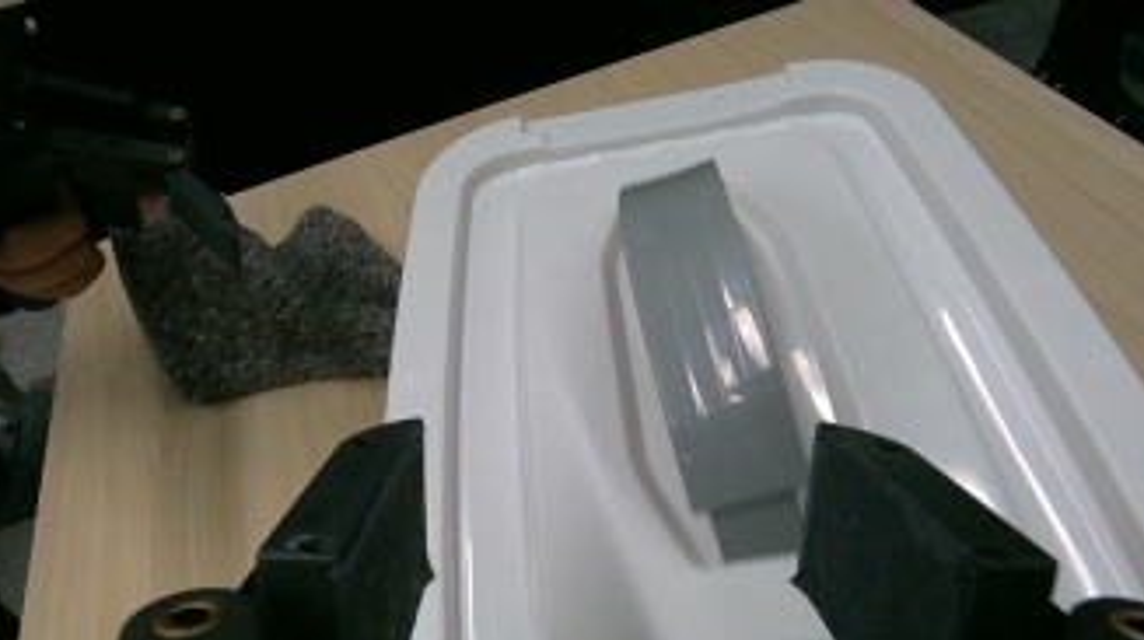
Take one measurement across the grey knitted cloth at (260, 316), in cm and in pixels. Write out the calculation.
True span ≈ 7.6 cm
Edges: (255, 236), (266, 386)
Apparent span = √((266 − 255)² + (386 − 236)²) = 150 px
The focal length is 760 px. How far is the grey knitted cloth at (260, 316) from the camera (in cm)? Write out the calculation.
Depth = focal length × true span / apparent span = 760 × 7.6 / 150 = 38.5 cm
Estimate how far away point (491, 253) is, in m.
0.243
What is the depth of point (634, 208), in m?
0.197
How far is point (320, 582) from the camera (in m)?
0.068
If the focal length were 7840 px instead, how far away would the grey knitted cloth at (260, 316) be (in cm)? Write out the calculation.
Depth = focal length × true span / apparent span = 7840 × 7.6 / 150 = 397.2 cm
